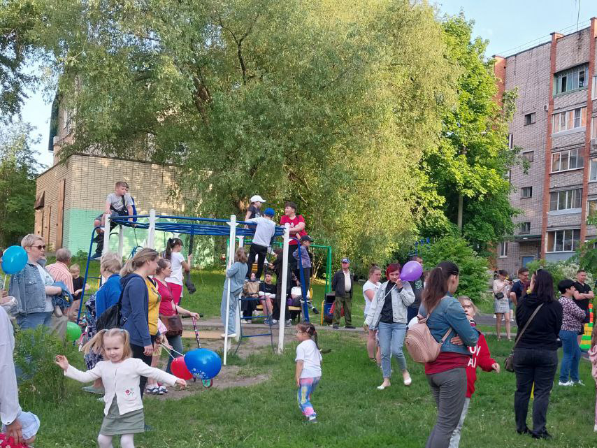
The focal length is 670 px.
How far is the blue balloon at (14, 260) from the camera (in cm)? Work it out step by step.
Edge pixels: (14, 245), (14, 274)
Actual span: about 31.6 cm
Apparent span = 274 - 245 = 29 px
Distance = focal length * actual span / apparent span = 670 * 31.6 / 29 = 730.1 cm
